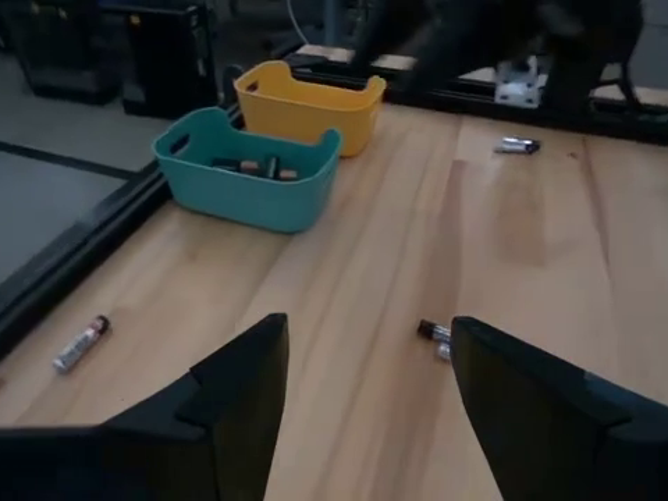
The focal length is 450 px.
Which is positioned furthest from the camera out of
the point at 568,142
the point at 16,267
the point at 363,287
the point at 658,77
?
the point at 658,77

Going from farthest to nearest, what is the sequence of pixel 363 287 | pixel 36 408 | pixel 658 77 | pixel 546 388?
pixel 658 77 > pixel 363 287 > pixel 36 408 > pixel 546 388

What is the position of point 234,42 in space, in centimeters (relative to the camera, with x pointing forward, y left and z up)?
(310.7, 68.9, 143.8)

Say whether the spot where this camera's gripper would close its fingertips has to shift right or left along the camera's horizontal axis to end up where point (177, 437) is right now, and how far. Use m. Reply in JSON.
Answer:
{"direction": "left", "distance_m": 0.026}

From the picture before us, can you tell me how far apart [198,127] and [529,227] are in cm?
32.4

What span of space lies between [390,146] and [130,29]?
6.967 ft

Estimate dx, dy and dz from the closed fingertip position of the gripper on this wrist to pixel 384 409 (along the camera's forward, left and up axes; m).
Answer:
(0.162, -0.022, -0.076)

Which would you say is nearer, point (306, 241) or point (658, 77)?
point (306, 241)

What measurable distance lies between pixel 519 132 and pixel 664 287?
0.259 m

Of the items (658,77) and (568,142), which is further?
(658,77)

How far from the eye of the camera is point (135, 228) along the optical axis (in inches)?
15.27

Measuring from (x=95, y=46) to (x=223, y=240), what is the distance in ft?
8.151

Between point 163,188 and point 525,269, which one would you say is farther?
point 163,188

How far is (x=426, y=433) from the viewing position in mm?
261

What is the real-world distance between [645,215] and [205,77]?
2237mm

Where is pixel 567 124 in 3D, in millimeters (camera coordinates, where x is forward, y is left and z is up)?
(545, -280, 152)

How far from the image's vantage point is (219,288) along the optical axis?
342 millimetres

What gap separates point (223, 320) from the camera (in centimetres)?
31.9

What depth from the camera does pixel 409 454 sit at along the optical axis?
9.89 inches

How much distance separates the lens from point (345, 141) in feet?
1.553

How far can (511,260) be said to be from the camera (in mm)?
374

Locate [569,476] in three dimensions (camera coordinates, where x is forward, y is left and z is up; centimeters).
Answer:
(6.3, -3.3, -3.2)

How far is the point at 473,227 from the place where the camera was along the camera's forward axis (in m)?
0.406

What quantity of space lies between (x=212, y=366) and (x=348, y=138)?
42.0 centimetres

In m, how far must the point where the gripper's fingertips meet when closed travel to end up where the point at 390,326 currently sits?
0.215

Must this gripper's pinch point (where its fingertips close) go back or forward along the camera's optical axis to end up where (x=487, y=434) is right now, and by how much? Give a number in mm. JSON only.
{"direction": "back", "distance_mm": 22}

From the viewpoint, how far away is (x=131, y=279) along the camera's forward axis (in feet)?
1.140
